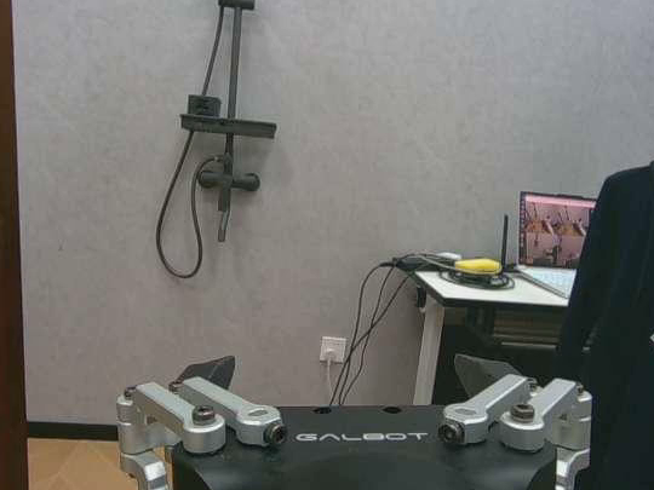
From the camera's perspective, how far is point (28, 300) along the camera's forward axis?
4.985ft

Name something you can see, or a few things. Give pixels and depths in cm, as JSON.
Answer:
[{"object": "garment", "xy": [641, 347], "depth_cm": 69.3}]

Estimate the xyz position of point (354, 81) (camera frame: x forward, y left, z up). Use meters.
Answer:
(1.525, -0.085, 0.516)

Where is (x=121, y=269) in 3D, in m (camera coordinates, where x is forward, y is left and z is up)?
(1.551, 0.670, -0.080)

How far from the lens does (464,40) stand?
1534 millimetres

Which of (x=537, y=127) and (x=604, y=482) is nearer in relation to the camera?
(x=604, y=482)

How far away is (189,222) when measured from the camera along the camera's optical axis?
1.55m

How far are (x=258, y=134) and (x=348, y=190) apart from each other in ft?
1.14

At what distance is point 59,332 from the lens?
1.57 m

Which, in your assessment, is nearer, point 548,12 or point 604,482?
point 604,482

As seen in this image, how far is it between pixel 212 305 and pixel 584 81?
4.718 feet

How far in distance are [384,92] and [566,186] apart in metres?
0.70

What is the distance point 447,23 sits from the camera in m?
1.52

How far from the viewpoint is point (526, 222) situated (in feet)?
4.75

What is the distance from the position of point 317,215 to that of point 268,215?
16.3cm

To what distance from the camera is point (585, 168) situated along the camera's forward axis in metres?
1.64

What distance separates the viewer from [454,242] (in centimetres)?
164.2
